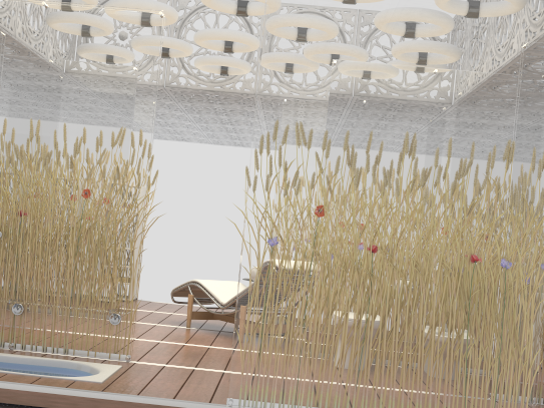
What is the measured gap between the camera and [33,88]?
6.57 m

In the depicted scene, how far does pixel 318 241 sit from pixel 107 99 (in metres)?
2.22

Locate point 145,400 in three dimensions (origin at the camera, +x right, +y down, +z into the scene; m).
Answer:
(-0.75, 1.17, 5.26)

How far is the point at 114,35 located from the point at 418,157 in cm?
260

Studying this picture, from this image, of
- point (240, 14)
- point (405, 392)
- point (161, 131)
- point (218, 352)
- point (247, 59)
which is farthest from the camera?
point (161, 131)

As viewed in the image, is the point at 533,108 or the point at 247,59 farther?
the point at 247,59

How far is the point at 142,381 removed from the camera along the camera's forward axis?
579 centimetres

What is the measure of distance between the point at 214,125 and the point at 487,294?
34.9ft

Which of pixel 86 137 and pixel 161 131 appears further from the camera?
pixel 161 131

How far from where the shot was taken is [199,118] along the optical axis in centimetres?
1467

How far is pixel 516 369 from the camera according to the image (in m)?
5.21

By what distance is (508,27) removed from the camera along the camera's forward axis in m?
5.27

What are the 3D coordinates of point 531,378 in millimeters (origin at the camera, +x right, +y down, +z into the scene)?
(1512, 1017, 5202)

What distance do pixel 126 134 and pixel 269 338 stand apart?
2.14 metres

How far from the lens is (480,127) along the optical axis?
5.26 m

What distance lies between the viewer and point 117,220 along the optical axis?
6533mm

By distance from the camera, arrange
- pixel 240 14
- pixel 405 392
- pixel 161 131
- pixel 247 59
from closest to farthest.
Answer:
1. pixel 405 392
2. pixel 240 14
3. pixel 247 59
4. pixel 161 131

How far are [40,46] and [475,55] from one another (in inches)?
126

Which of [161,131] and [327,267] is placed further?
[161,131]

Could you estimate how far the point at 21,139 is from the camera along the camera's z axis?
656cm

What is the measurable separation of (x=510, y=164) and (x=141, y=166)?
269 centimetres

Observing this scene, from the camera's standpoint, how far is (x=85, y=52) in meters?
6.58

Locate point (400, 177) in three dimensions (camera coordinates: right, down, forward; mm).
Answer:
(753, -152, 5256)
